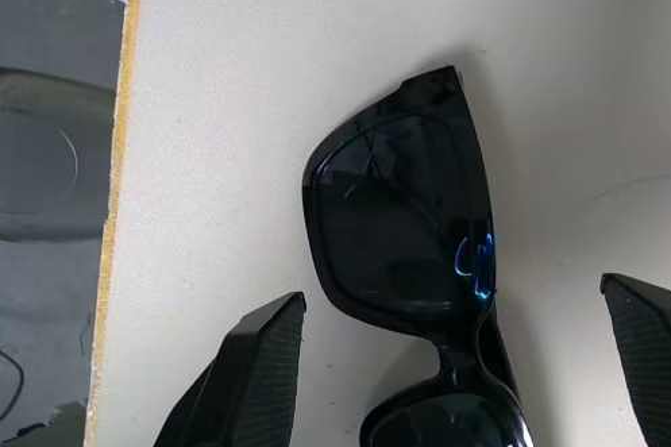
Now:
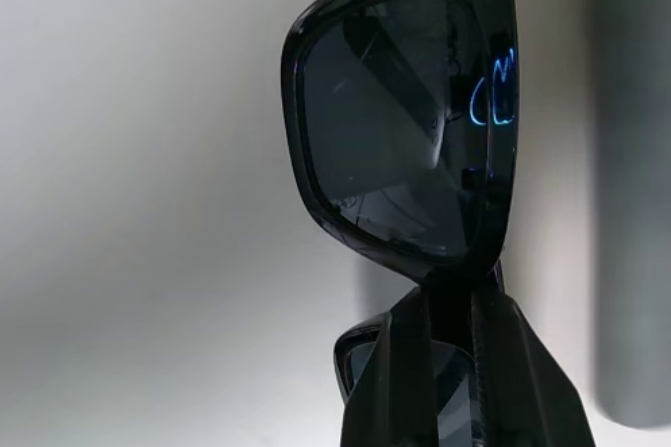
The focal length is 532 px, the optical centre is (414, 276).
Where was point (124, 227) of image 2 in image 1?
[313, 362]
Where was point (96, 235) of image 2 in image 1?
hidden
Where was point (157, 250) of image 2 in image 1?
[342, 387]
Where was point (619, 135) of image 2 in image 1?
out of view
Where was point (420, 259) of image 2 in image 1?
moved
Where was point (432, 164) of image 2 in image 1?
moved
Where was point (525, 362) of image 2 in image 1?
on the gripper
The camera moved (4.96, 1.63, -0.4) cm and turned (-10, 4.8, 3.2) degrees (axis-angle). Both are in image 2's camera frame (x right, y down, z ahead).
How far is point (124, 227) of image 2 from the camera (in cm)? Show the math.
In image 1: (313, 362)
Lens distortion: small
With the camera's turn undone = (313, 362) rotated by (10, -4.8, -3.2) degrees = (270, 276)
Disparity in x = 270 - 124 = 146 px
Pixels from centre = 270 - 414 = -144 px
Depth = (focal length × move right - pixels from centre × move ahead) / disparity = (532 × 4.96 - (-144) × (-0.4)) / 146 = (2638.72 - 57.6) / 146 = 2581.12 / 146 = 17.7 cm
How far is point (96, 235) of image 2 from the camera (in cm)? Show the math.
In image 1: hidden, so can't triangulate
Estimated depth ≈ 17.4 cm
